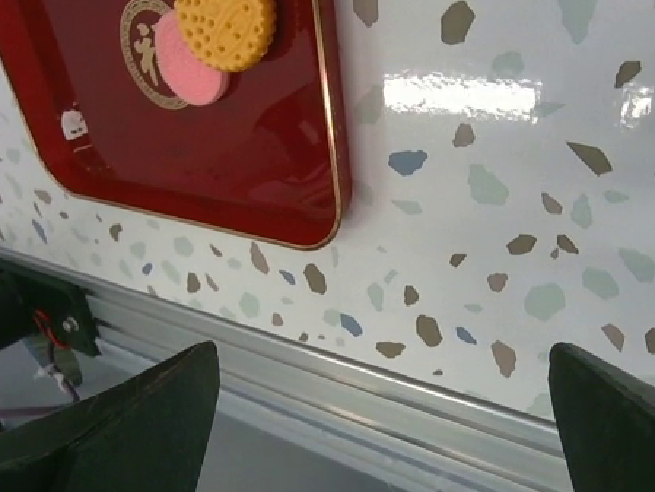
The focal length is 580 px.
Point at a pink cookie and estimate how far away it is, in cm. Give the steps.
Pixel: (196, 82)
Edges: (155, 30), (217, 100)
Apparent size = √((217 − 155)² + (100 − 30)²) = 94 px
Real size ≈ 4.6 cm
Distance = focal length × real size / apparent size = 580 × 4.6 / 94 = 28.4 cm
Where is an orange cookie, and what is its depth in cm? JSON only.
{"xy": [225, 2], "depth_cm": 23.8}
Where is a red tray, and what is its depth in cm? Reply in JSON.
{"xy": [251, 162], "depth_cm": 29.6}
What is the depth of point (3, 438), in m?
0.09
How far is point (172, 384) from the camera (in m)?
0.12
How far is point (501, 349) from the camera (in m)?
0.27
